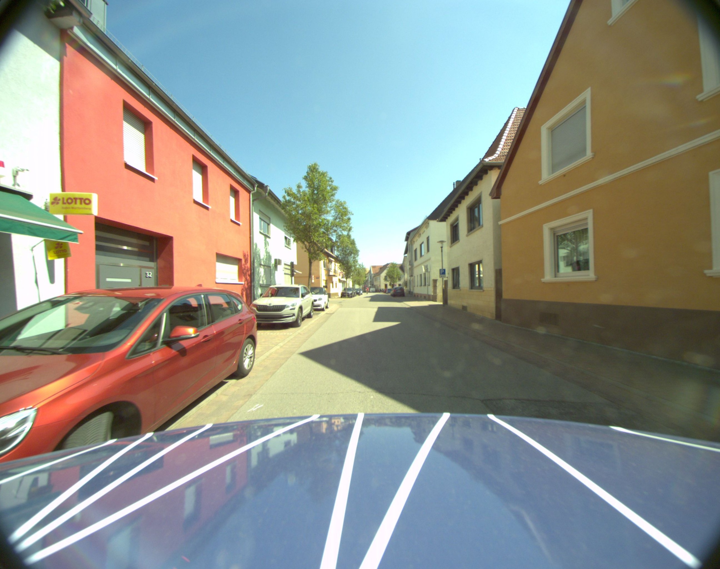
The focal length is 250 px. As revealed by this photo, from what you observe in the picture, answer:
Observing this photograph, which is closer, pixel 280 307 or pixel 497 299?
pixel 280 307

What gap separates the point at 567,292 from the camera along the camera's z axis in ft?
24.8

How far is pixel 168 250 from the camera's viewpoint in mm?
7804

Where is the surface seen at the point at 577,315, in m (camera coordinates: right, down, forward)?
(5.74, 0.75, 6.73)

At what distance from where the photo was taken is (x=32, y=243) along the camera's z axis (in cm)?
366

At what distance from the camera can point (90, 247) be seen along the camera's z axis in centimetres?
553

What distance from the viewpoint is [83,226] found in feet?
17.3

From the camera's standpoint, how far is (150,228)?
7055mm

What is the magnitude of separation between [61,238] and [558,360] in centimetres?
1128

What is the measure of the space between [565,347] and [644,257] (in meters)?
2.91

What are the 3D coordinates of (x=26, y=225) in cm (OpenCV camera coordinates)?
(-519, -95, 391)

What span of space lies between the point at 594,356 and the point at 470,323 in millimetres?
7428

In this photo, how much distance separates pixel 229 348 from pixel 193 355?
999 millimetres

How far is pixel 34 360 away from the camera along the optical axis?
277 centimetres

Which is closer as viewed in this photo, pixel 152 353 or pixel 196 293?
pixel 152 353

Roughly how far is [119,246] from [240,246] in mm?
5671

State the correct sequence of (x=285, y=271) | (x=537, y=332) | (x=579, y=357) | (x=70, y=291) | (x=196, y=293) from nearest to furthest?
(x=70, y=291) < (x=579, y=357) < (x=537, y=332) < (x=196, y=293) < (x=285, y=271)

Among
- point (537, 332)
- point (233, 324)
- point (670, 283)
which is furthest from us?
point (537, 332)

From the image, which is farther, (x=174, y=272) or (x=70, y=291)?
(x=174, y=272)

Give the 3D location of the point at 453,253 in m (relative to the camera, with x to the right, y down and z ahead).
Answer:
(6.42, -2.36, 17.66)

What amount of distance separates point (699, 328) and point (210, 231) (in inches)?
524

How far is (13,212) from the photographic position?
13.2 feet

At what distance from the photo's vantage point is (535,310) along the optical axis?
8165mm
